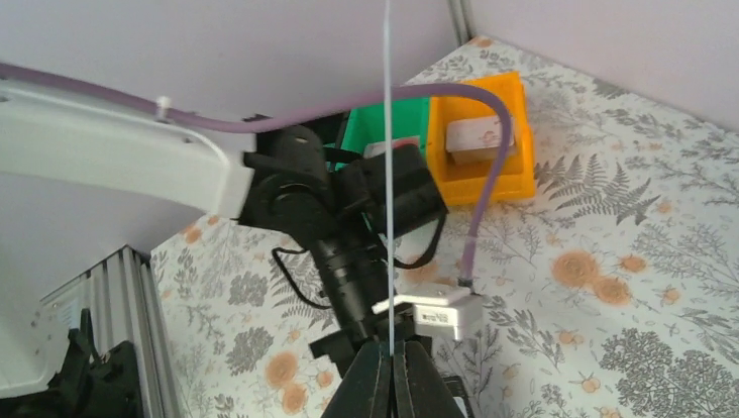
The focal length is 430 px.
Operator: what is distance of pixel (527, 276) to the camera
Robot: Roughly 18.1 in.
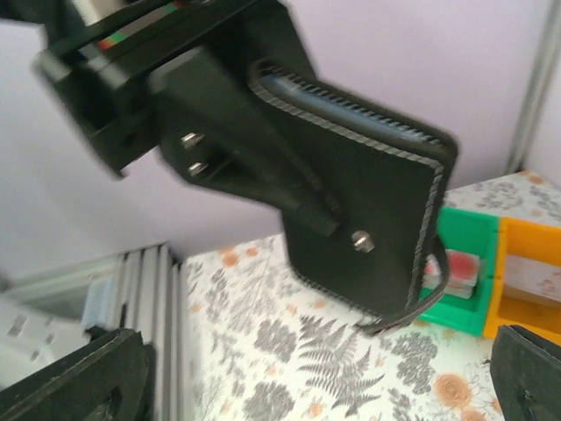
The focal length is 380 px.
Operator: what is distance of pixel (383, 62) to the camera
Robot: Roughly 22.9 in.
